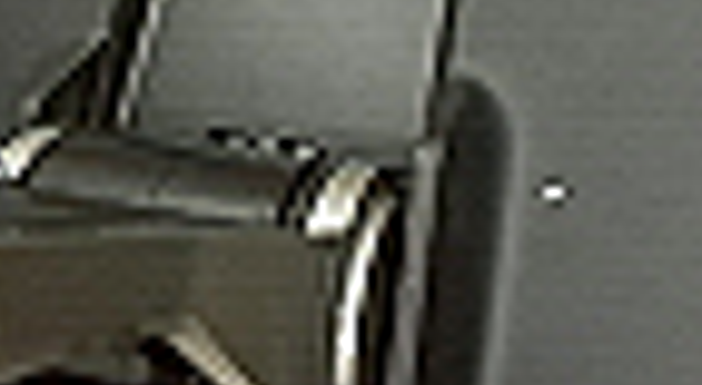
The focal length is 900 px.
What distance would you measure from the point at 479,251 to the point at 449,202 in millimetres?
26

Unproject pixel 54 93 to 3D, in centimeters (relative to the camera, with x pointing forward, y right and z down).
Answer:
(48.3, -16.2, -5.4)

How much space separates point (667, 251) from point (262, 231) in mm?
189

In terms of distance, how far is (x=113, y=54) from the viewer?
485 millimetres

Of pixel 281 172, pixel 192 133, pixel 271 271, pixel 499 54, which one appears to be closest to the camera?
pixel 271 271

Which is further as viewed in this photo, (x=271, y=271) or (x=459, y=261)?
(x=459, y=261)

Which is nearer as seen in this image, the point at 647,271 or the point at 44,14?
the point at 647,271

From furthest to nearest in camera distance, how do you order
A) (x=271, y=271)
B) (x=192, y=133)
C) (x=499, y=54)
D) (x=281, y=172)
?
(x=192, y=133) > (x=499, y=54) > (x=281, y=172) > (x=271, y=271)

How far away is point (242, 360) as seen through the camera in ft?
0.94

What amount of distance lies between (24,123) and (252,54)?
0.13 meters

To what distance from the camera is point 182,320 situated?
0.26m

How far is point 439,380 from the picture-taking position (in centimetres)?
40.0

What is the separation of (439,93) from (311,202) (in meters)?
0.11

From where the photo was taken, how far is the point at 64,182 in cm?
36.0

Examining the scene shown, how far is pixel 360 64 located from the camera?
1.521 feet

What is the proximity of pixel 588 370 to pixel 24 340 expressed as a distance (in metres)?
0.27

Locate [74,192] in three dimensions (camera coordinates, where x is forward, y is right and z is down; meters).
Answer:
(0.354, -0.110, 0.000)

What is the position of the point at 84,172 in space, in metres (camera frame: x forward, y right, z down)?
(0.362, -0.108, -0.008)

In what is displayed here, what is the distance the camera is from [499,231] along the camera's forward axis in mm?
403

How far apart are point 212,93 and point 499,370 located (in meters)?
0.21

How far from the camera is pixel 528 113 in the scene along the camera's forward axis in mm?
408

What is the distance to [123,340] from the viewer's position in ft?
0.77

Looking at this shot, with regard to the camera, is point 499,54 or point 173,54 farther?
point 173,54
